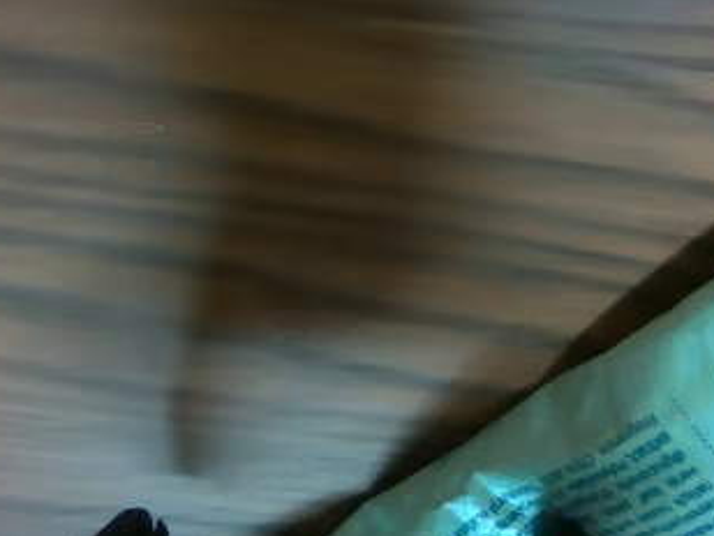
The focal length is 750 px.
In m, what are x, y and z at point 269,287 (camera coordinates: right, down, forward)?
(-0.011, 0.003, 0.098)

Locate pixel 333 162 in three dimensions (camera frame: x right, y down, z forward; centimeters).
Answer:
(-0.3, -1.3, 9.3)

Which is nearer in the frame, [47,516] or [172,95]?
[172,95]

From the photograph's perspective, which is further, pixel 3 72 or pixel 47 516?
pixel 47 516

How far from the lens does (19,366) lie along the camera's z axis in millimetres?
101

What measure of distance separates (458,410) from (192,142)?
5.1 cm

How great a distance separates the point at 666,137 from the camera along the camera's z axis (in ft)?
0.303

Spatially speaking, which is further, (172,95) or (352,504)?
(352,504)

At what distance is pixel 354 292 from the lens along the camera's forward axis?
99mm

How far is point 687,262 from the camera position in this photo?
0.098 meters

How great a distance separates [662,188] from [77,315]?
7.7 centimetres

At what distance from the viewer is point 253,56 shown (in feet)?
0.289

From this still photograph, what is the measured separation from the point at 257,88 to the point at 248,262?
0.86 inches

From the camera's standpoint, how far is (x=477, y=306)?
10.0 cm

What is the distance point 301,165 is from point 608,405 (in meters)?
0.050

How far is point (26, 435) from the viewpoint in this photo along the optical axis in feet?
0.344

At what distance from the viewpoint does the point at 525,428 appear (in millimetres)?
100

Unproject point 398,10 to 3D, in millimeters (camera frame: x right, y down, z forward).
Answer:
(5, -30, 87)

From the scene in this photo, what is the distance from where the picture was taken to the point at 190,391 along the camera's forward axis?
0.339ft

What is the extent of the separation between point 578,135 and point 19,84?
0.067 meters

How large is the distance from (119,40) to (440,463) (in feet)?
0.228
